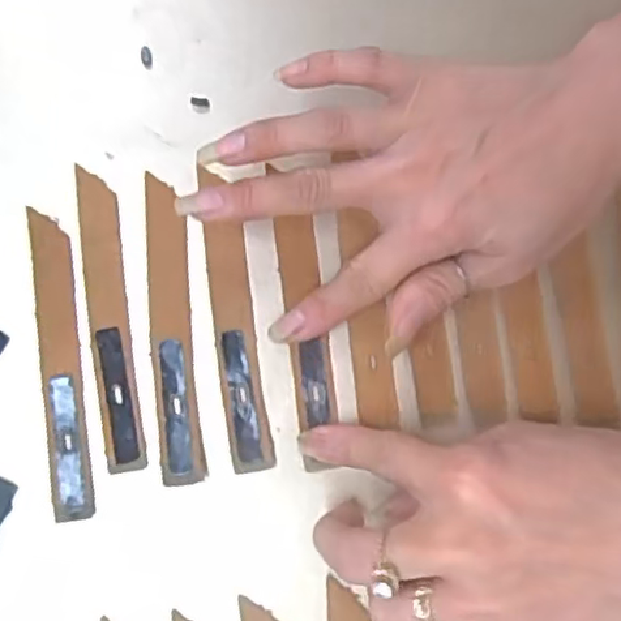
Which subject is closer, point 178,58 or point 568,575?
point 568,575

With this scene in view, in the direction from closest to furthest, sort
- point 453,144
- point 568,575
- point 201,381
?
point 568,575 → point 453,144 → point 201,381

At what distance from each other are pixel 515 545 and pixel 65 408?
179 mm

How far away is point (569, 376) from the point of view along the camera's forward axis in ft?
1.079

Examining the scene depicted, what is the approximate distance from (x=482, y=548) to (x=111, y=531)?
14.6cm

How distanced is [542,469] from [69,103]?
24.0cm

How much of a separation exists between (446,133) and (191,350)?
0.437ft

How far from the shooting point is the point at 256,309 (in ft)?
1.072

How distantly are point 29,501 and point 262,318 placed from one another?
0.118 metres

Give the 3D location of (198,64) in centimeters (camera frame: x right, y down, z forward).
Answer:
(-5.0, -10.9, 34.0)

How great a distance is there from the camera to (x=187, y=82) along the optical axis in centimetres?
33.8

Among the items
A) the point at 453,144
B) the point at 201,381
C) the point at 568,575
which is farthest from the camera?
the point at 201,381

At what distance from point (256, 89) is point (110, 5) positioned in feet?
0.248

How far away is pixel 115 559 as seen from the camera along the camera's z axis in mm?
314

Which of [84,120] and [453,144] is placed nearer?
[453,144]

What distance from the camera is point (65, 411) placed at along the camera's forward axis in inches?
12.53

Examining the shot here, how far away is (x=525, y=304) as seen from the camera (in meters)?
0.330

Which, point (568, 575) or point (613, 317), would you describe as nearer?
point (568, 575)

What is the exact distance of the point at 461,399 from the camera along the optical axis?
1.078ft

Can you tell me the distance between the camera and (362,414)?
0.326m

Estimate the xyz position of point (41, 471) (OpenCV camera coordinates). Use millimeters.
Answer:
(-108, 64, 316)

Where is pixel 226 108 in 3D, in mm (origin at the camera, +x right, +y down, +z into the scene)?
(-37, -89, 338)

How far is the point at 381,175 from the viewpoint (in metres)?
0.293
